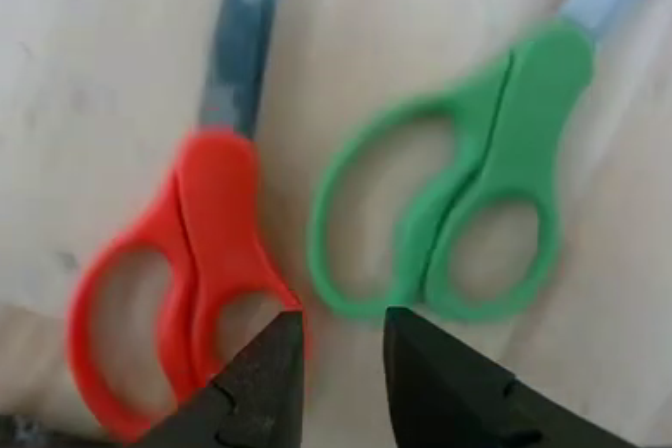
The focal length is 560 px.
Measured from the fingertips, the green scissors at pixel column 508, row 104 is 58 millimeters away.
Relative to my fingers, the red scissors at pixel column 197, row 225 is on my left.
In the pointing direction, the distance still to close between the jaws and the red scissors at pixel column 197, row 225 is 15 millimeters.
